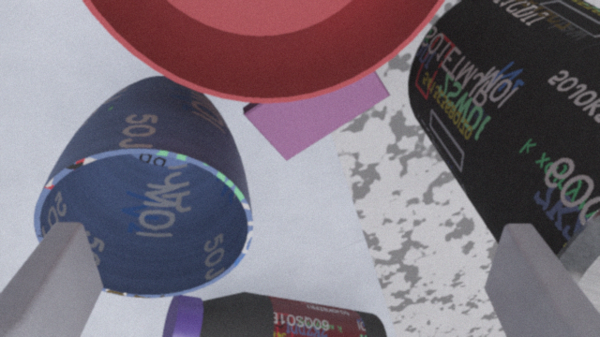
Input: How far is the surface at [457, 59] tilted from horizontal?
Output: 90°
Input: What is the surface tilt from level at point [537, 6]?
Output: 90°
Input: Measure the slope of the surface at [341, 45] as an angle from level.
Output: 84°
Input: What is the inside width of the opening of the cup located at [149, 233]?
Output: 0.059 meters
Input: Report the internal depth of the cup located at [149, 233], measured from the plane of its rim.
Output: 0.060 meters
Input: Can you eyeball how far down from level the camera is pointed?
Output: 51°
